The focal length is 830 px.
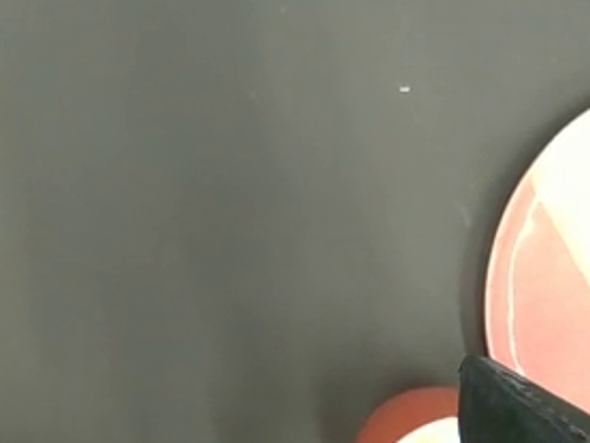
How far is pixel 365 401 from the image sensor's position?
0.384 metres

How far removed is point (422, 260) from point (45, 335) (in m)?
0.178

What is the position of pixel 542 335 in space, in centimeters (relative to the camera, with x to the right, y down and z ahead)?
(10.8, 5.1, 37.8)

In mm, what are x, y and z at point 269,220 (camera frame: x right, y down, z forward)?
(-12, 0, 384)

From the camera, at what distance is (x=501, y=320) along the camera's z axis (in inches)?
14.81

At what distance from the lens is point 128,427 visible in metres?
0.382

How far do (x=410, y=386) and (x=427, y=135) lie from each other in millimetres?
114

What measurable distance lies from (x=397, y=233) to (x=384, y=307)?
0.034 m

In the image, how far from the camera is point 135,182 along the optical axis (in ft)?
1.257

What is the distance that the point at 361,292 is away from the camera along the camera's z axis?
384 millimetres

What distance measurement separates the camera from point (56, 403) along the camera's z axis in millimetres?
381

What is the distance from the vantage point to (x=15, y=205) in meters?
0.382

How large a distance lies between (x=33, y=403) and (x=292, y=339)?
0.127 metres

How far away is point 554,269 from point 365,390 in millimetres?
99

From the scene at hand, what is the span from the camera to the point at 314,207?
0.384 m

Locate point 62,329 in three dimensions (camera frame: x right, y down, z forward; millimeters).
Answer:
(-110, 51, 382)

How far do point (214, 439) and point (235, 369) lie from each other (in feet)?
0.114

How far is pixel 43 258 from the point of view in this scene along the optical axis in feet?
1.254
